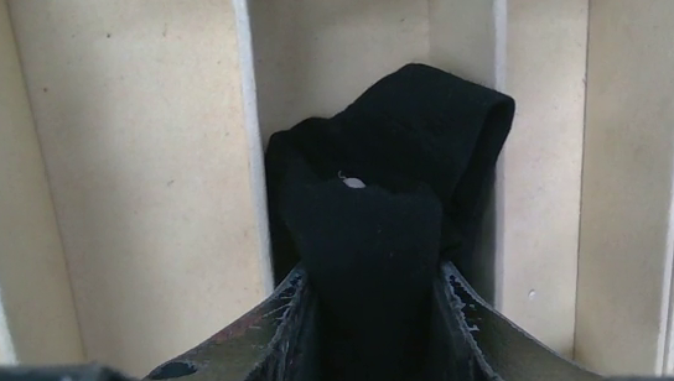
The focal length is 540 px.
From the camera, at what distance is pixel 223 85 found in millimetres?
157

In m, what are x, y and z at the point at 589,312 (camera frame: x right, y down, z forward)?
(0.093, 0.045, 0.189)

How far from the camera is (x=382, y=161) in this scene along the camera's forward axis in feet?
0.43

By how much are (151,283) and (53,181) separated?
1.56 inches

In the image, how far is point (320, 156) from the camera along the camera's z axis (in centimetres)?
13.8

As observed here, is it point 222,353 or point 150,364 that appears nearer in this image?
point 222,353

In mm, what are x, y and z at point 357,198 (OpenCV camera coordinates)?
(5, 2, 117)

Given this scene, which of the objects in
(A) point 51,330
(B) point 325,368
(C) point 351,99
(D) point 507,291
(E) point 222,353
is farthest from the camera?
(D) point 507,291

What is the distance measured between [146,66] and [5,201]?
0.05 meters

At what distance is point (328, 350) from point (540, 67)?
0.386 feet

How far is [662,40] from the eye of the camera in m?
0.14

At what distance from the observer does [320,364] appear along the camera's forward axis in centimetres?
11.2

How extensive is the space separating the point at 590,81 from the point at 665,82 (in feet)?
0.11

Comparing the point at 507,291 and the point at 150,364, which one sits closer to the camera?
the point at 150,364

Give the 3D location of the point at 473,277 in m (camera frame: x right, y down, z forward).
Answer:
(0.038, 0.024, 0.146)

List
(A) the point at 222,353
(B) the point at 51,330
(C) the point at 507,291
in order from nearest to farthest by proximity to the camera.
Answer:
(A) the point at 222,353 < (B) the point at 51,330 < (C) the point at 507,291

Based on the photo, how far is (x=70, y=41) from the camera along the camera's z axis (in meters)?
0.15

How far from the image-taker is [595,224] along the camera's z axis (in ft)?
0.59

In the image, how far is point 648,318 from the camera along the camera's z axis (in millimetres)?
160

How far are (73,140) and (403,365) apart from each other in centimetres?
10.7

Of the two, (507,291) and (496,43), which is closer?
(496,43)

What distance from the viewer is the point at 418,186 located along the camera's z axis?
0.407ft

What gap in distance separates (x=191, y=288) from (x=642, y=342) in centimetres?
14.4
